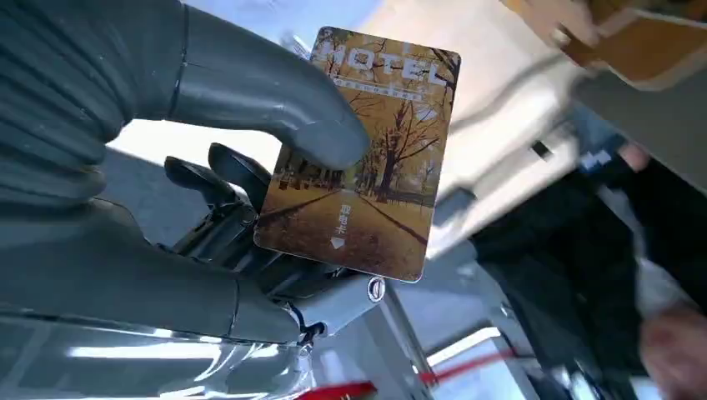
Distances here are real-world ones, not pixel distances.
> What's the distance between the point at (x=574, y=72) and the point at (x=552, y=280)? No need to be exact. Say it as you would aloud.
fifty-three centimetres
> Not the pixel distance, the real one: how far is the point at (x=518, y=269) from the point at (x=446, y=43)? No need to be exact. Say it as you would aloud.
sixty-five centimetres
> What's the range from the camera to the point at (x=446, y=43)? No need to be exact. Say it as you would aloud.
thirty-one centimetres
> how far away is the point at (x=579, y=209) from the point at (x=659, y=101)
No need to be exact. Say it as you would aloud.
fifty-two centimetres
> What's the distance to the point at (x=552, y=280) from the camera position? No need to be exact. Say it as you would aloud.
seventy-eight centimetres
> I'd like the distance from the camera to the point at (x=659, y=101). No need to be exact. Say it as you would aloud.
thirty-one centimetres
